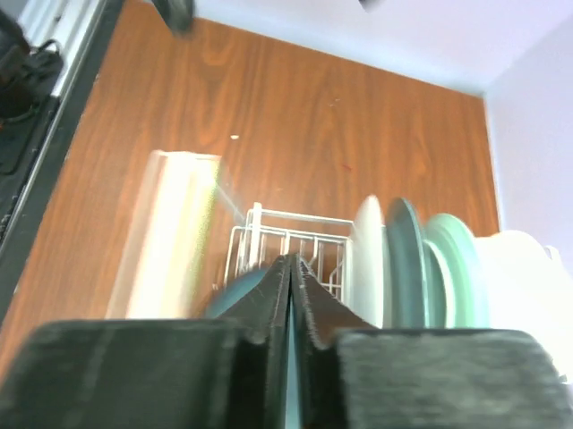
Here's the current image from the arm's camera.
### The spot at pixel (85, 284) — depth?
42.9 centimetres.

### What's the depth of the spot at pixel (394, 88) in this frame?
66.8 centimetres.

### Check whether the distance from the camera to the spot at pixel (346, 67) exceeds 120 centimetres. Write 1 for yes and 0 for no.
0

